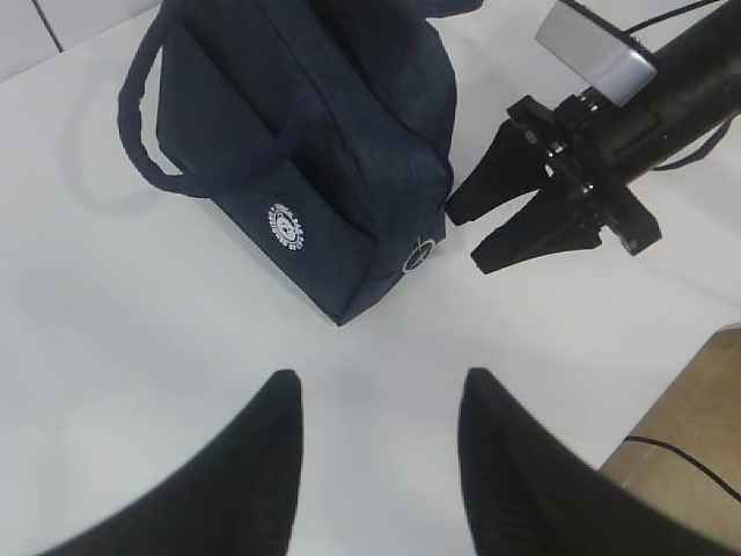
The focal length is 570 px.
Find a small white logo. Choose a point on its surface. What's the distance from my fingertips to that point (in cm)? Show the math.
Where the fingertips would meet: at (381, 409), depth ≈ 12.0 cm
Small white logo: at (286, 228), depth ≈ 36.8 cm
Ahead = object depth - fingertip depth = 36.8 - 12.0 = 24.8 cm
Right of the fingertips ≈ -5.7 cm
Down from the fingertips ≈ -5.2 cm
Straight-line distance = sqrt(ahead^2 + right^2 + down^2) = sqrt(24.8^2 + (-5.7)^2 + (-5.2)^2) = 26.0 cm
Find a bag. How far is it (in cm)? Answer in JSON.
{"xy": [307, 115], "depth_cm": 27.5}
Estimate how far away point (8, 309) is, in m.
0.42
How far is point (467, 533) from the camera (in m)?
0.37
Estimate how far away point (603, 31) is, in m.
0.27
